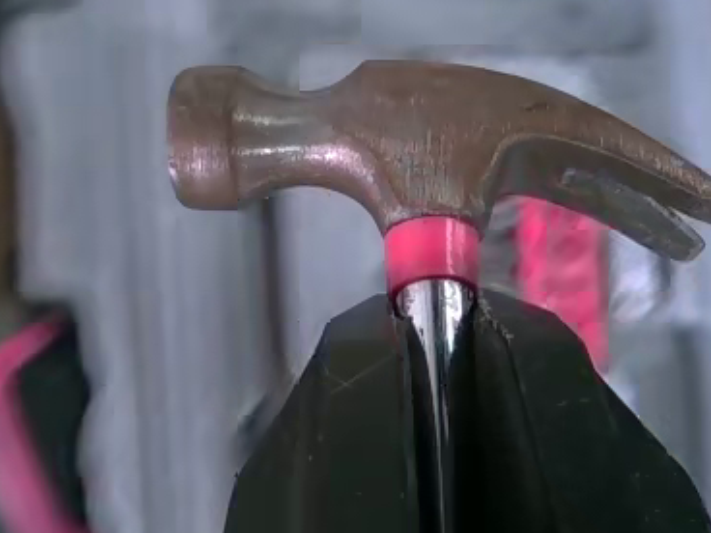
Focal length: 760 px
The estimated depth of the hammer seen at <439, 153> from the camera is 95 millimeters.
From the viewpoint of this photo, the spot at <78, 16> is 140 millimeters away.
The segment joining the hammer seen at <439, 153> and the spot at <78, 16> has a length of 83 millimeters.
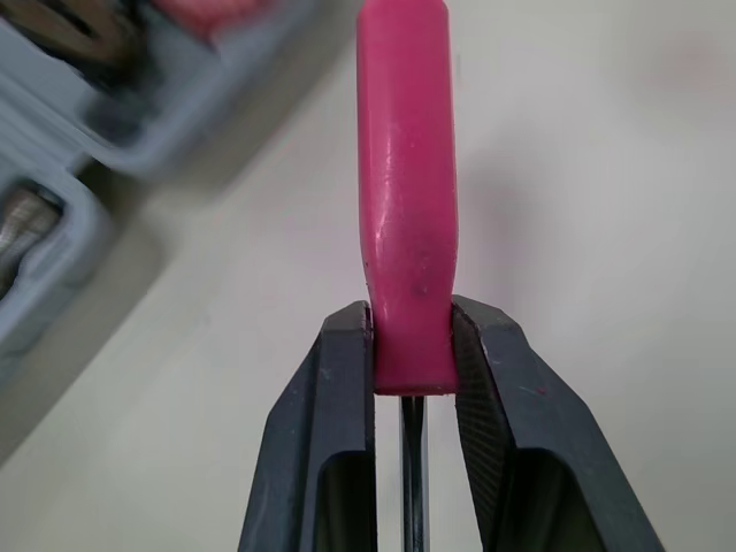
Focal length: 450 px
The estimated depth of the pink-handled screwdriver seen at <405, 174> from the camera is 90 millimeters.
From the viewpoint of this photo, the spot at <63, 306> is 142 millimeters away.
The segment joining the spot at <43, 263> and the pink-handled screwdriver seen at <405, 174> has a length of 118 millimeters.
